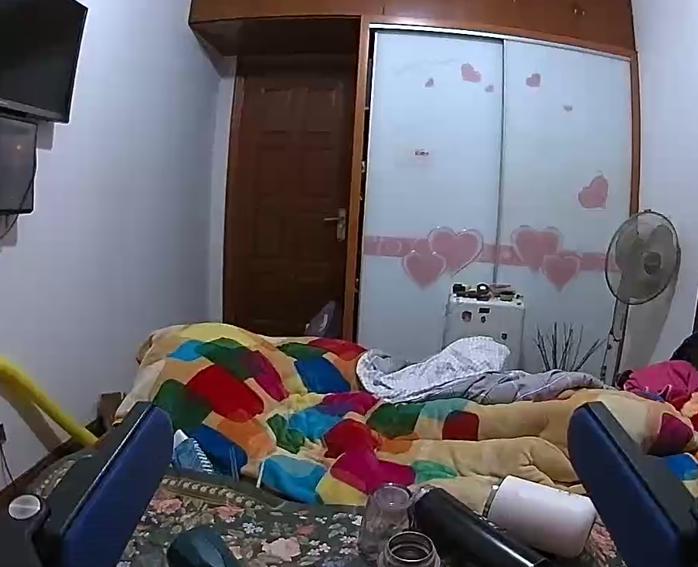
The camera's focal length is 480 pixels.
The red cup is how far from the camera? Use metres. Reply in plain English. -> I can't see the red cup here.
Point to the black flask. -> (477, 537)
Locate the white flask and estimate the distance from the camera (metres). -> (539, 514), 0.502 m
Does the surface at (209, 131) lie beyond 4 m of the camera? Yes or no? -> no
